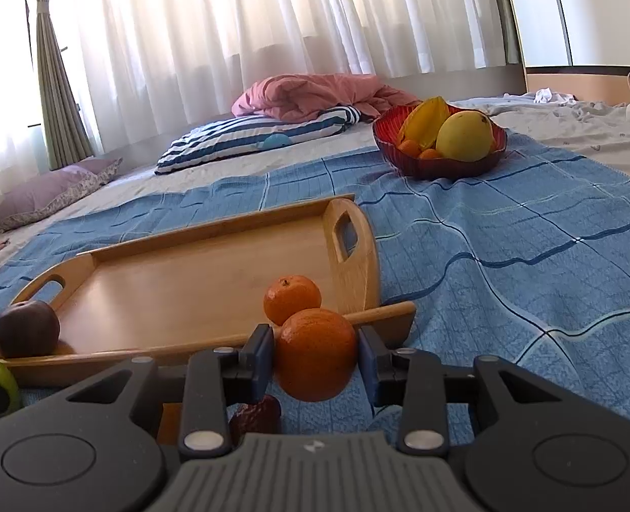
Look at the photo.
Which is nearer to us in this shot, the dark red date at pixel <256, 415> or the point at <187, 300>?
The dark red date at pixel <256, 415>.
How much extra distance from the camera does the point at <512, 182> have compared with the point at <452, 309>, in inches?
8.8 inches.
Which one's further back, the point at <521, 424> or the red bowl at pixel <443, 169>?
The red bowl at pixel <443, 169>.
Is distance camera to the point at <380, 42> smaller than 37 inches? Yes or no?
No.
Measure the straight-line distance from the point at <452, 309> to the dark red date at pixel <256, 415>. Answer in inches.
4.7 inches.
If I'm looking through this camera, how far away is the point at <571, 21>, in inches?
37.0 inches.
From this vantage point, how far off is the point at <421, 234>, in inches?
13.0 inches.
